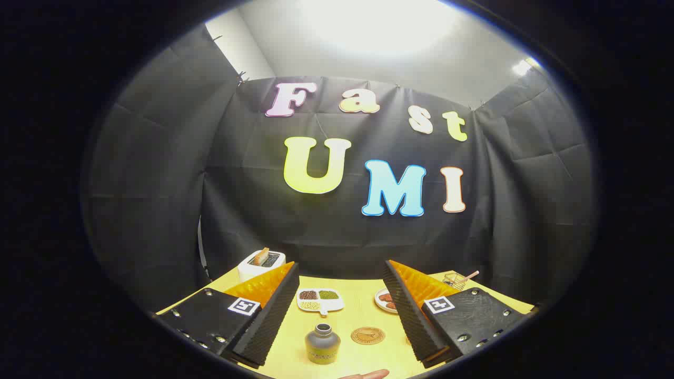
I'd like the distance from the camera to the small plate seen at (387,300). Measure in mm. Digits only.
480

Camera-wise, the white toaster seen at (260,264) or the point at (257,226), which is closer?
white toaster seen at (260,264)

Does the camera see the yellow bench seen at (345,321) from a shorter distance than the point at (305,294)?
yes

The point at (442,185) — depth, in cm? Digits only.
81.4

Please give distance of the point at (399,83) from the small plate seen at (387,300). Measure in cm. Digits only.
141.1

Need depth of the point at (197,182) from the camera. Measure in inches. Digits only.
26.4

